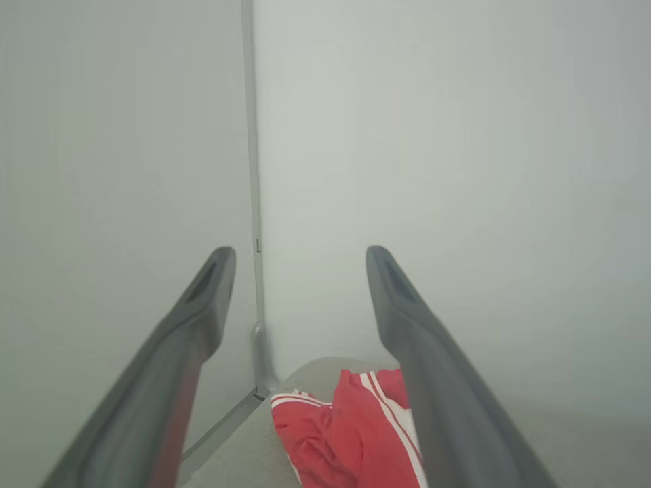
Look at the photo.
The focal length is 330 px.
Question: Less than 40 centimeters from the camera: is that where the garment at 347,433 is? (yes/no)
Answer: yes

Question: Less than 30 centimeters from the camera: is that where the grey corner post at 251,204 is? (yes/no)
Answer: no

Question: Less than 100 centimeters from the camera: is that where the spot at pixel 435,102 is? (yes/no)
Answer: yes

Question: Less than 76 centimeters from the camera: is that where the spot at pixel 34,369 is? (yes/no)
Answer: yes

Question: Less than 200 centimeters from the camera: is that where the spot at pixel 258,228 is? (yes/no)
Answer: yes

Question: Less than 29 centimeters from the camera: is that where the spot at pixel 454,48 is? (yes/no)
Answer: no

